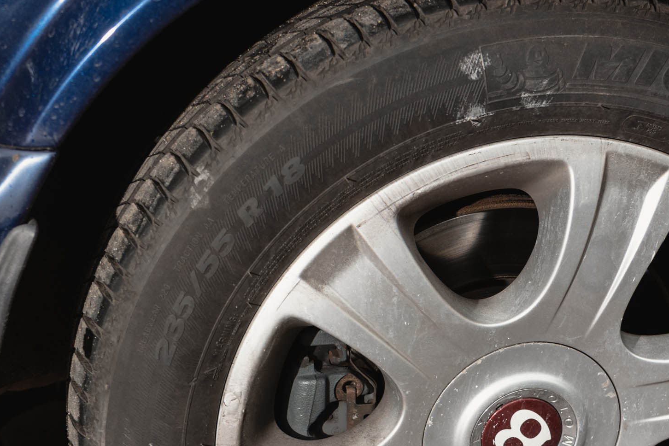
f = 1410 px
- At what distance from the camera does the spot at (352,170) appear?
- 42.3 inches
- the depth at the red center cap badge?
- 46.0 inches
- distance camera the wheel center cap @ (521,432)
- 46.0 inches
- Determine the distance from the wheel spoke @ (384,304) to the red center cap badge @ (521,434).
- 6.7 inches
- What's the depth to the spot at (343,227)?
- 42.8 inches
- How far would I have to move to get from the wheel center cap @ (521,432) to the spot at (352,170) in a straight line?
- 10.6 inches
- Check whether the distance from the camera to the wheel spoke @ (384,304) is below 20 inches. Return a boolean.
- False
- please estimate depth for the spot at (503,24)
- 42.1 inches
